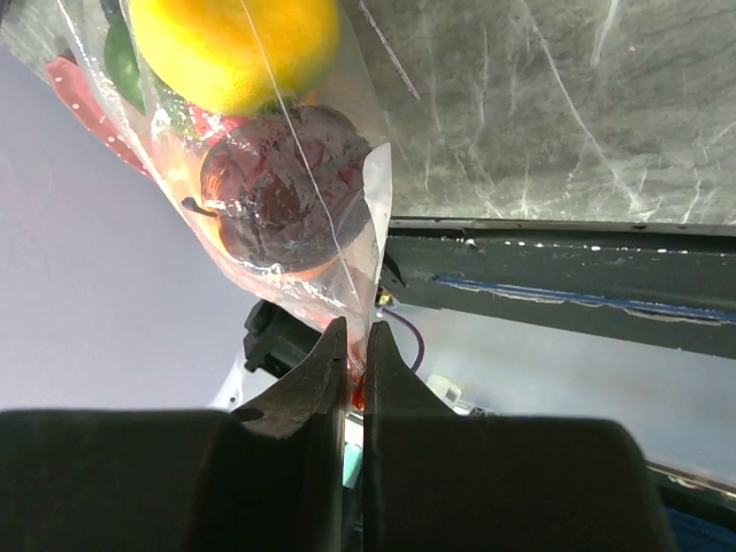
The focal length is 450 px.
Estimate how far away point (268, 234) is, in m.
0.156
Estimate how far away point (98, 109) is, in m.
0.488
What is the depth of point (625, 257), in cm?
28.2
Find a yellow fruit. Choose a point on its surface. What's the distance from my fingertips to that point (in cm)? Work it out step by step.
Where the fingertips would meet: pixel (360, 330), depth ≈ 14.9 cm
Yellow fruit: pixel (200, 45), depth ≈ 15.0 cm
Forward = object depth - fingertip depth = 15.0 - 14.9 = 0.1 cm
Right of the fingertips ≈ -5.4 cm
Down from the fingertips ≈ -9.5 cm
Straight-line distance = sqrt(forward^2 + right^2 + down^2) = sqrt(0.1^2 + (-5.4)^2 + (-9.5)^2) = 10.9 cm
